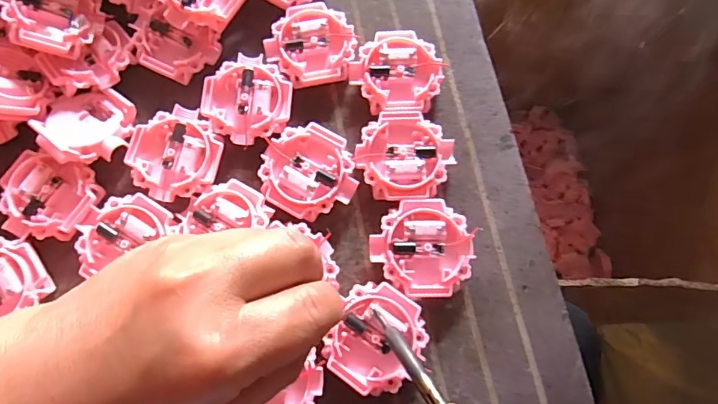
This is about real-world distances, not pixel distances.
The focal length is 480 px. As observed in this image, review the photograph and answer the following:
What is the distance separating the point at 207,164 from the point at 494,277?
174 millimetres

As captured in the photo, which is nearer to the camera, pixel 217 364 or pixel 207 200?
pixel 217 364

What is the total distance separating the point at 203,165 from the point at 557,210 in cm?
73.5

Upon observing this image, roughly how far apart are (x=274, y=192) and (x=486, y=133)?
0.438 feet

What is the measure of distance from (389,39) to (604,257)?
0.744m

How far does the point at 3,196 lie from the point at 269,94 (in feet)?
0.524

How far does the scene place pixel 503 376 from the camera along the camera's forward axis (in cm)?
26.7

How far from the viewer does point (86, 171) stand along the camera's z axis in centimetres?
25.4

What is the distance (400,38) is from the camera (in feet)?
0.957

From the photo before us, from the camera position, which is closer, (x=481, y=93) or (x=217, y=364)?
(x=217, y=364)

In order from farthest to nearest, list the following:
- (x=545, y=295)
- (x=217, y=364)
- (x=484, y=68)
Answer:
(x=484, y=68)
(x=545, y=295)
(x=217, y=364)

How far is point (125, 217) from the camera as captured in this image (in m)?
0.251

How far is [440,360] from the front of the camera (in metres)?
0.265

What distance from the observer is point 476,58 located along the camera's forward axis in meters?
0.308

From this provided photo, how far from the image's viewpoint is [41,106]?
0.255 metres

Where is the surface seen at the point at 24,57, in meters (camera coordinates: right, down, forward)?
(-0.201, -0.087, 0.262)

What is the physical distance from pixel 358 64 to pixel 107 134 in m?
0.153

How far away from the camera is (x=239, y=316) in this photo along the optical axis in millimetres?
159

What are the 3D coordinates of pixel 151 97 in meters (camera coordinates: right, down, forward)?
(-0.130, -0.065, 0.283)

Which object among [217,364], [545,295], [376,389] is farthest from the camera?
[545,295]

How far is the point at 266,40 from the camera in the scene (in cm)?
28.5

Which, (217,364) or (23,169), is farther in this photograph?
(23,169)

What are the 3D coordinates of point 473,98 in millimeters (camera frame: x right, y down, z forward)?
(70, -65, 302)
